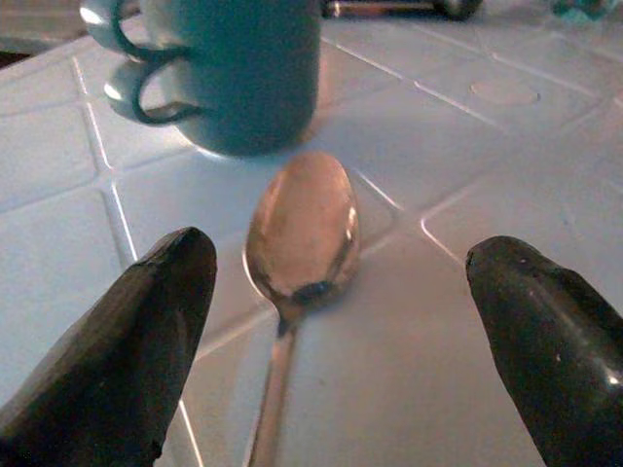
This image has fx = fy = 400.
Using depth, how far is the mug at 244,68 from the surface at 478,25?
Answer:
32 cm
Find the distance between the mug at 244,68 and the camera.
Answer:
15 cm
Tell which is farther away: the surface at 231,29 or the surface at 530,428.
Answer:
the surface at 231,29
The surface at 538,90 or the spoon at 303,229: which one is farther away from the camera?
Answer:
the surface at 538,90
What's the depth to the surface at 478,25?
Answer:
37 cm
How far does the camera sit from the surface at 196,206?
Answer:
15 cm
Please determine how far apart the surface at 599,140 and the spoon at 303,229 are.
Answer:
18 cm
